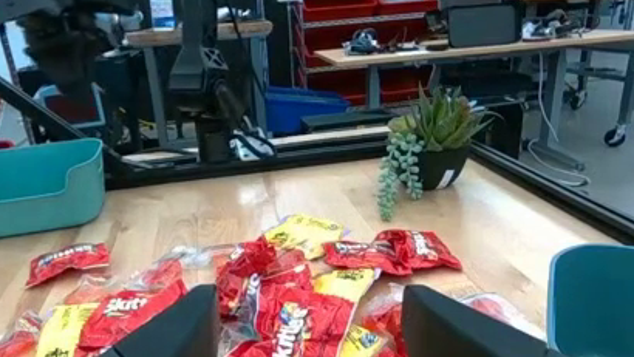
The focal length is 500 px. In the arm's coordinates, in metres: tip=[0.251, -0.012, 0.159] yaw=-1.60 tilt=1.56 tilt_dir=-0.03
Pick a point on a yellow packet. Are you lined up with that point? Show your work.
Yellow packet: at (65, 325)
Spot straight below the gripper: below the picture
Gap right in the picture ≈ -0.182 m
Gap up in the picture ≈ 0.235 m
Picture right, in the arm's axes = (cos(yaw), sin(yaw)) = (cos(-1.60), sin(-1.60)) = (-0.029, -1.000)
Picture up, in the arm's axes = (-sin(yaw), cos(yaw)) = (1.000, -0.029)
Move = gap right × picture right + gap up × picture up = -0.182 × (-0.029, -1.000) + 0.235 × (1.000, -0.029) = (0.240, 0.175) m
Goal = tip + move = (0.251, -0.012) + (0.240, 0.175) = (0.491, 0.163) m
Distance to move = √(0.240² + 0.175²) = 0.297 m
Lined up (within 0.02 m)? 0.297 ≥ 0.02, so no
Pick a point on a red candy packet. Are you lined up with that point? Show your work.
Red candy packet: at (82, 257)
Spot straight below the gripper: below the picture
Gap right in the picture ≈ -0.214 m
Gap up in the picture ≈ 0.364 m
Picture right, in the arm's axes = (cos(yaw), sin(yaw)) = (cos(-1.60), sin(-1.60)) = (-0.029, -1.000)
Picture up, in the arm's axes = (-sin(yaw), cos(yaw)) = (1.000, -0.029)
Move = gap right × picture right + gap up × picture up = -0.214 × (-0.029, -1.000) + 0.364 × (1.000, -0.029) = (0.370, 0.203) m
Goal = tip + move = (0.251, -0.012) + (0.370, 0.203) = (0.621, 0.191) m
Distance to move = √(0.370² + 0.203²) = 0.422 m
Lined up (within 0.02 m)? 0.422 ≥ 0.02, so no
